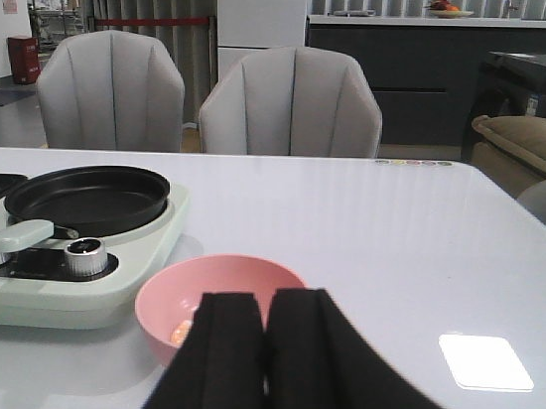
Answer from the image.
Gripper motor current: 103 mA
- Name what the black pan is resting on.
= The portable stove
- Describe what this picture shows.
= A white table holds a portable stove with a black pan, a pink bowl and a small white square, with two light grey chairs behind it and dark gripper fingers in the foreground.
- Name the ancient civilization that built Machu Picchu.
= The Inca
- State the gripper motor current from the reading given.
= The gripper motor current is 103 mA.
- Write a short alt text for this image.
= A robot gripper reaches over a white table set with a portable stove and a pink bowl.
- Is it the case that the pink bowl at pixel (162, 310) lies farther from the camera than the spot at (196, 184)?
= No
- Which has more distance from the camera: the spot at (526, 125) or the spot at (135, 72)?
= spot at (135, 72)
